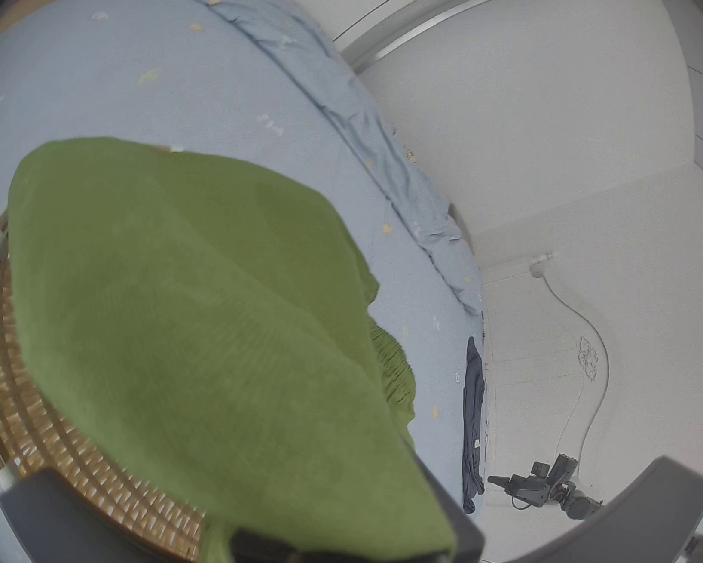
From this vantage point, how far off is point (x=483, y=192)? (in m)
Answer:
It's 1.491 m away.
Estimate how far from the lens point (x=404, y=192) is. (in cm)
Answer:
Depth: 60.5 cm.
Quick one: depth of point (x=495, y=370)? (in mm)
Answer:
That's 1029 mm.
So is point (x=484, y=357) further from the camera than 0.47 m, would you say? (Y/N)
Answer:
Y
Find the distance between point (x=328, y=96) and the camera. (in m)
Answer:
About 0.441 m.
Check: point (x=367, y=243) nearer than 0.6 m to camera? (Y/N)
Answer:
Y
